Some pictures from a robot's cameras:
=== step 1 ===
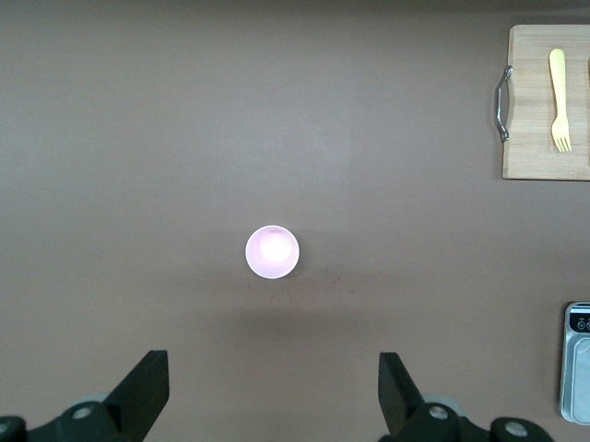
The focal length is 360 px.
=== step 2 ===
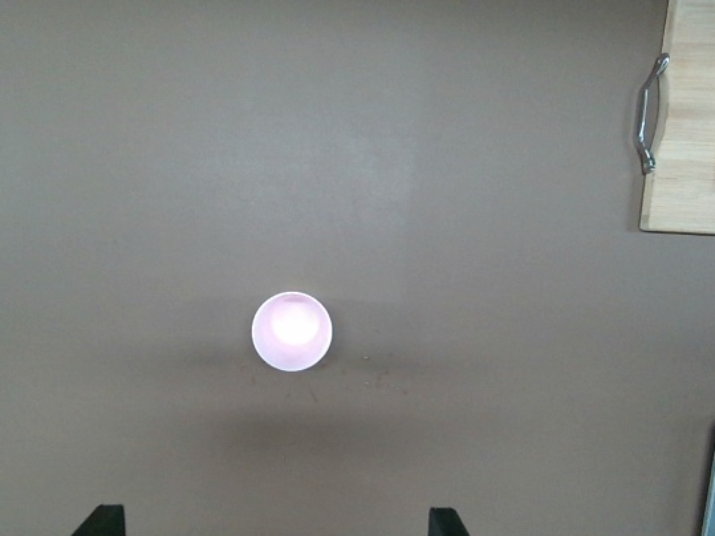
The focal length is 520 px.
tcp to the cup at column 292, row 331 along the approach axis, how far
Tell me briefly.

39.1 cm in the pointing direction.

